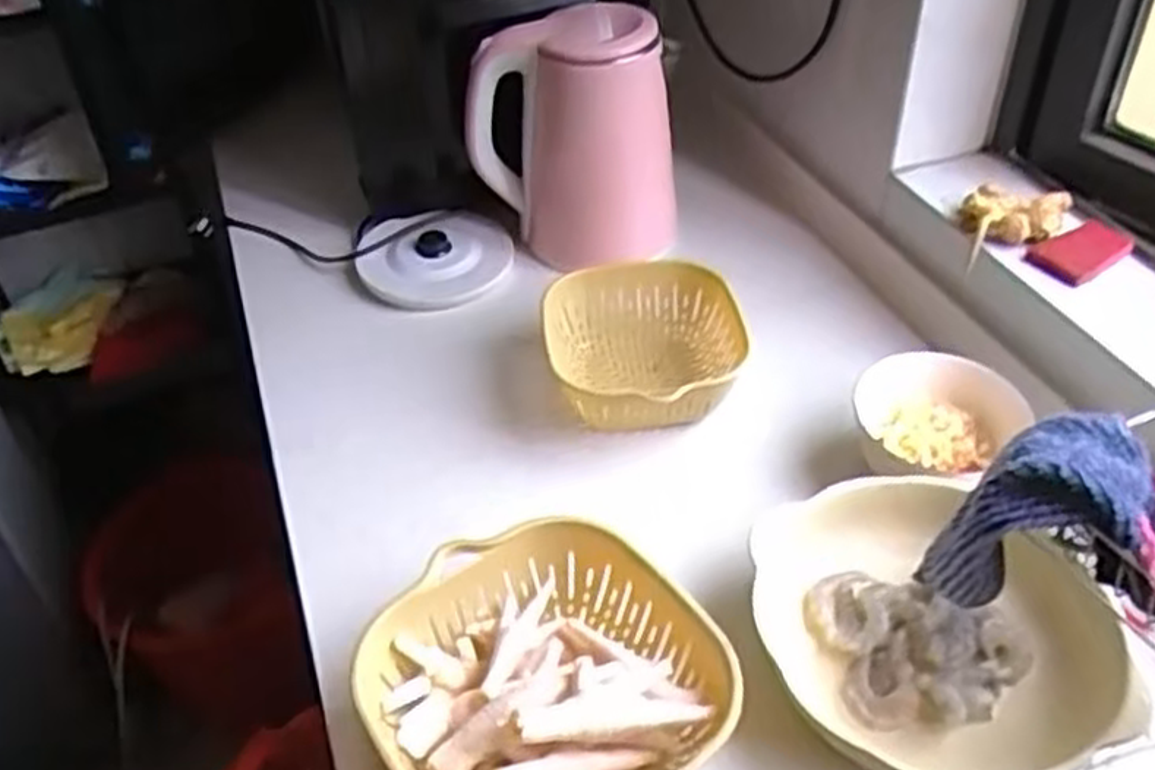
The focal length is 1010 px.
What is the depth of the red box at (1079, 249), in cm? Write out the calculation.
Endpoints: (1043, 271), (1126, 233)
Actual size: about 7.5 cm
Size in pixels = sqrt((1126 - 1043)^2 + (271 - 233)^2) = 91 px
Distance = focal length * actual size / size in pixels = 1010 * 7.5 / 91 = 83.2 cm
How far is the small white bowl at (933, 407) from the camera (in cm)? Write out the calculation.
Endpoints: (855, 416), (1035, 416)
Actual size: about 13.9 cm
Size in pixels = 1035 - 855 = 180 px
Distance = focal length * actual size / size in pixels = 1010 * 13.9 / 180 = 78.0 cm
